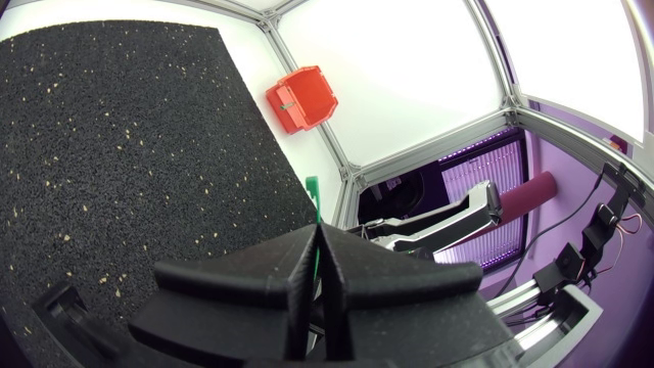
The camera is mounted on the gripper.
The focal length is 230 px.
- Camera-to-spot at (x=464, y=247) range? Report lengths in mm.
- 2904 mm
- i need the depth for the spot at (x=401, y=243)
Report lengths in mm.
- 318 mm
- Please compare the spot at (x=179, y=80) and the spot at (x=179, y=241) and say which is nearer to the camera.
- the spot at (x=179, y=241)
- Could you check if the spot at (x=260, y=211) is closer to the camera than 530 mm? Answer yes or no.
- yes
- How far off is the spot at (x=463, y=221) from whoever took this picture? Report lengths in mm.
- 316 mm
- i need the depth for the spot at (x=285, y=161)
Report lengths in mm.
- 517 mm
